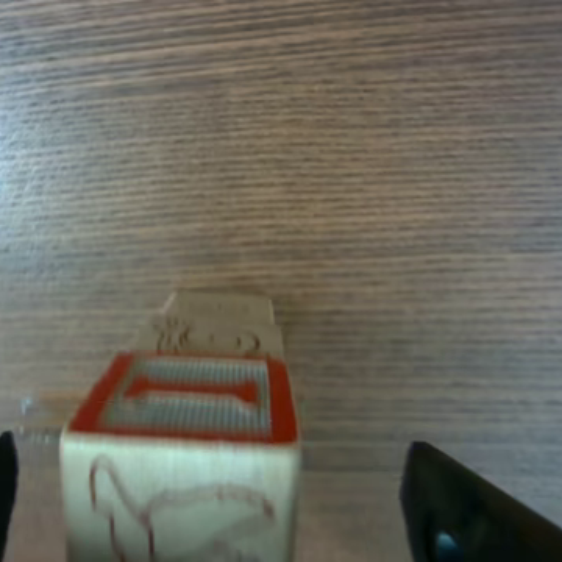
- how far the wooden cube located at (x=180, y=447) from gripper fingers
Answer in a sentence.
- The wooden cube located at (x=180, y=447) lies roughly 35 millimetres from the fingertips.
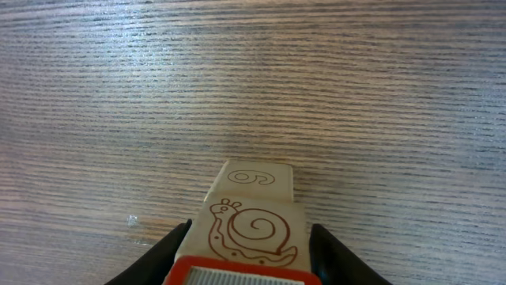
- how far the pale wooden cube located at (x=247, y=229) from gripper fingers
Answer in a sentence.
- The pale wooden cube located at (x=247, y=229) lies roughly 30 millimetres from the fingertips.
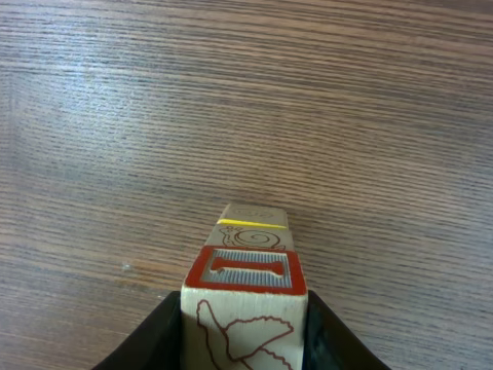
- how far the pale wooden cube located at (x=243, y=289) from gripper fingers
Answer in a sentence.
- The pale wooden cube located at (x=243, y=289) lies roughly 17 millimetres from the fingertips.
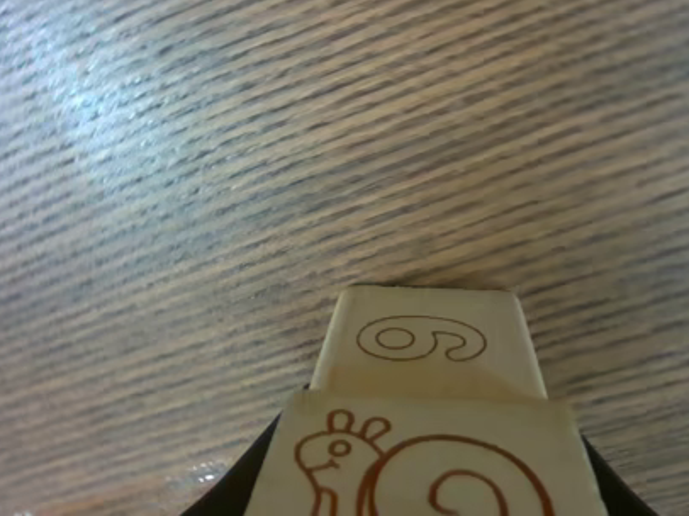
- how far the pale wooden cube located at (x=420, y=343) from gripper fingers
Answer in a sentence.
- The pale wooden cube located at (x=420, y=343) lies roughly 22 millimetres from the fingertips.
